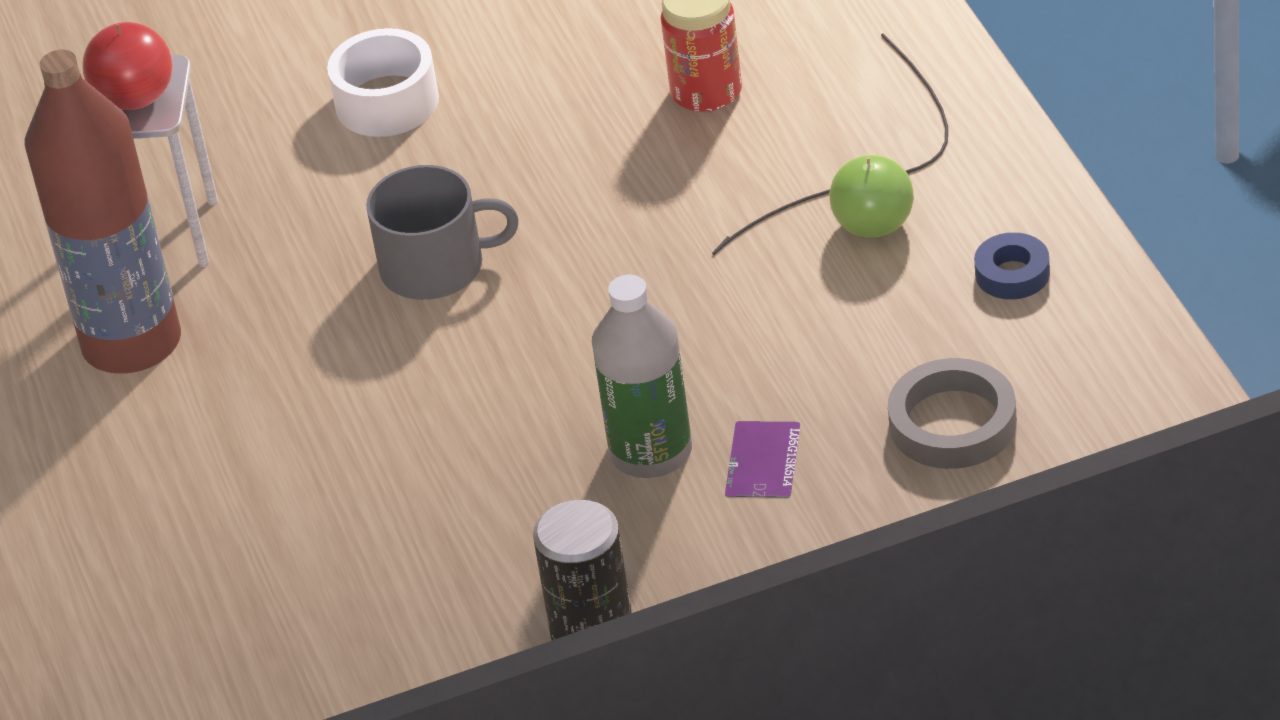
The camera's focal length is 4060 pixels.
* **the bottle at pixel (641, 383) observed depth:** 3.2 m
* **depth at the card at pixel (762, 459):** 3.3 m
* **camera-to-pixel (489, 459) distance:** 3.3 m
